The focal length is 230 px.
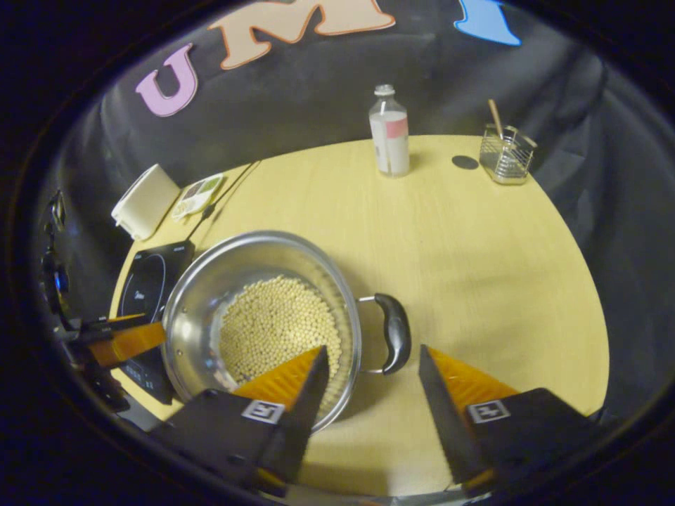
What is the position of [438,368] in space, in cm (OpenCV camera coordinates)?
(5.4, 7.4, 10.1)

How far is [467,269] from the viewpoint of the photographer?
25.1 centimetres

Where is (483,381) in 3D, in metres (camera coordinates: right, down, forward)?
(0.070, 0.074, 0.078)

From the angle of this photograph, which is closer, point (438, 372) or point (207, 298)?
point (438, 372)

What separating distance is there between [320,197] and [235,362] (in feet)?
1.109

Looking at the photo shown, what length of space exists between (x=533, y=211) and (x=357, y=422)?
0.437 meters

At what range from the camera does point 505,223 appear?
272mm

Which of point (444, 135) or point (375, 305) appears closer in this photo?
point (375, 305)

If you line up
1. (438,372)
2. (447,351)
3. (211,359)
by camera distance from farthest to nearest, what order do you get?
(211,359) > (447,351) > (438,372)

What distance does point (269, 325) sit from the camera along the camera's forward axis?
0.265 meters

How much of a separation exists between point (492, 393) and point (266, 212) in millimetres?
443

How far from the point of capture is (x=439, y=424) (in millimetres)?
72

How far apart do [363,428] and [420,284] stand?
0.683 ft

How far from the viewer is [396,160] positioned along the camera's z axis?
0.357 meters

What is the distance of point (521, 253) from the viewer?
0.780ft

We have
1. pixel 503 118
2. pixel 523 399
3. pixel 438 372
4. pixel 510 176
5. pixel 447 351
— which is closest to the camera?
pixel 523 399

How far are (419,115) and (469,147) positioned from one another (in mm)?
149

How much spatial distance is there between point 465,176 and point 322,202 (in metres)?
0.275

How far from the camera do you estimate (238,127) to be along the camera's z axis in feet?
1.529

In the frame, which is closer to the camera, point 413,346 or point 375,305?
point 413,346

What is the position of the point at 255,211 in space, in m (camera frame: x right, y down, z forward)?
(-0.170, -0.094, 0.435)

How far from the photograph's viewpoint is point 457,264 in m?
0.260

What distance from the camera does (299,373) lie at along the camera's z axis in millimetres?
106
